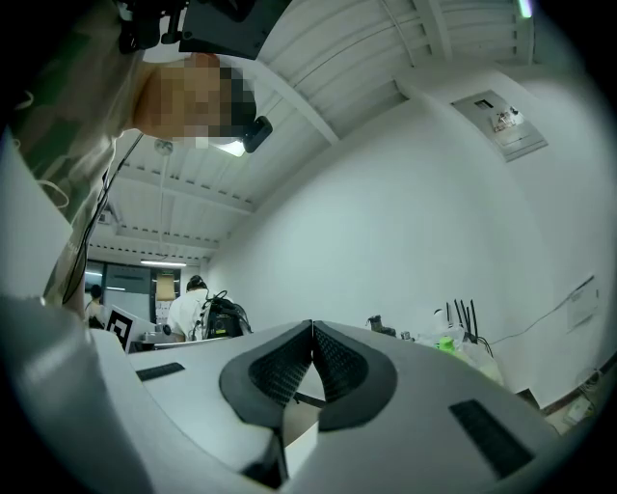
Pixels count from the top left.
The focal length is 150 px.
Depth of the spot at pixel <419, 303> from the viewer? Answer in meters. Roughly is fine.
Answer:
Estimated at 0.80 m.
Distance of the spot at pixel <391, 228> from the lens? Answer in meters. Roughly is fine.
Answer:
Its depth is about 0.98 m.
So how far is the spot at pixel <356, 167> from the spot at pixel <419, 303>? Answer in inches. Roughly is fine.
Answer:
Roughly 48 in in a straight line.
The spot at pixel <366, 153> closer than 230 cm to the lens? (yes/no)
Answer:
yes
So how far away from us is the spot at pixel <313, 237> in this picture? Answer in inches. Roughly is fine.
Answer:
I'd estimate 57 in.
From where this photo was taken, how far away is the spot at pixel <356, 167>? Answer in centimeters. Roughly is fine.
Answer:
Depth: 121 cm.
